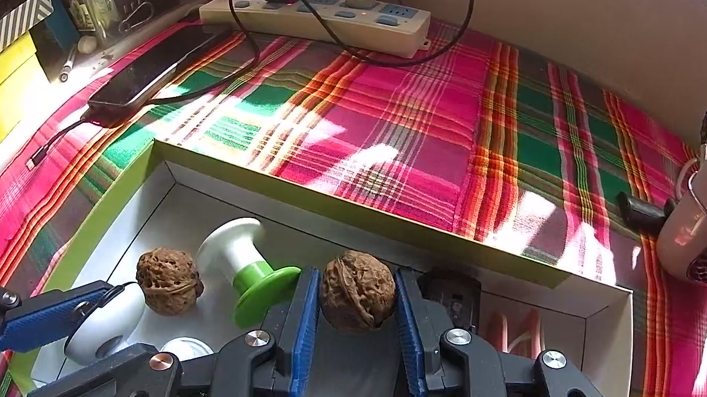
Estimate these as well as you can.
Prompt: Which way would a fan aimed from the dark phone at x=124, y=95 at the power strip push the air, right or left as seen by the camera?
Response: right

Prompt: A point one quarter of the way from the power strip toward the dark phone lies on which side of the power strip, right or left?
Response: left

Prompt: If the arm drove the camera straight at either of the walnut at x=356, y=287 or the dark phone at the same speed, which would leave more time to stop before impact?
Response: the dark phone

